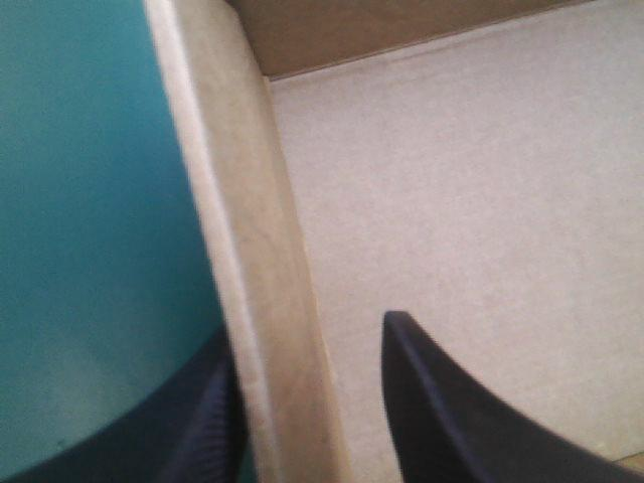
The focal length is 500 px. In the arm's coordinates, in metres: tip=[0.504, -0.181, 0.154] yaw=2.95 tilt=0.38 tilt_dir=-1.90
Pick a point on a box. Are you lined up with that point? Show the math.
Box: pixel (433, 160)
Going straight down, the gripper lands at: (314, 309)
Gap right in the picture ≈ 0.043 m
Gap up in the picture ≈ 0.051 m
Picture right, in the arm's axes = (cos(yaw), sin(yaw)) = (cos(2.95), sin(2.95)) = (-0.982, 0.190)
Picture up, in the arm's axes = (-sin(yaw), cos(yaw)) = (-0.190, -0.982)
Move = gap right · picture right + gap up · picture up = 0.043 · (-0.982, 0.190) + 0.051 · (-0.190, -0.982) = (-0.052, -0.042) m
Goal = tip + move = (0.504, -0.181) + (-0.052, -0.042) = (0.452, -0.223) m
Distance to move = √((-0.052)² + (-0.042)²) = 0.067 m
Lined up (within 0.02 m)? 0.067 ≥ 0.02, so no
